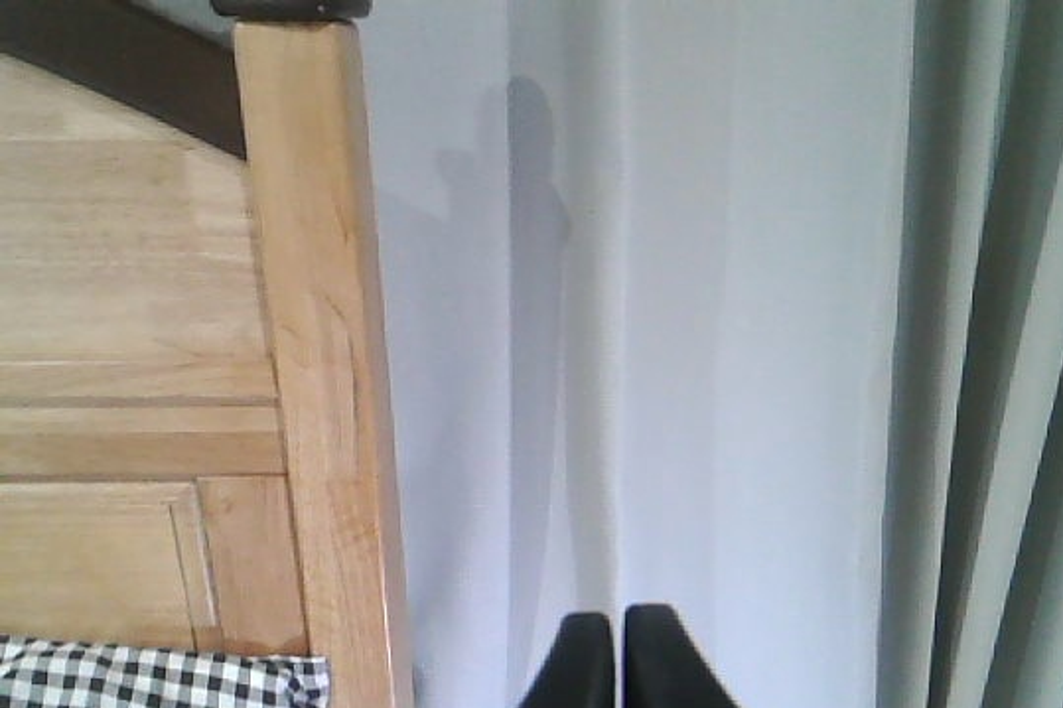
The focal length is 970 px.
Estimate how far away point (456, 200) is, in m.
0.76
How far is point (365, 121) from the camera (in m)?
0.64
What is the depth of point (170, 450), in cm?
67.7
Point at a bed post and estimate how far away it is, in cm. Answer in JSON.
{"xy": [324, 395], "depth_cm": 65.4}
